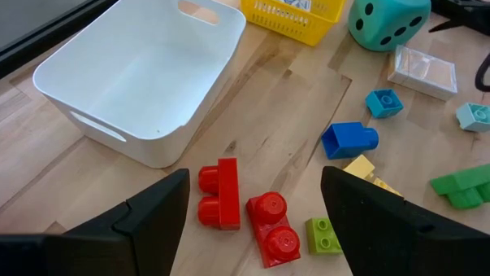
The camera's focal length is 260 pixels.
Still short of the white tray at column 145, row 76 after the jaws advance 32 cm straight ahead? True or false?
False.

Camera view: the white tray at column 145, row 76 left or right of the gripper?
Hmm, left.

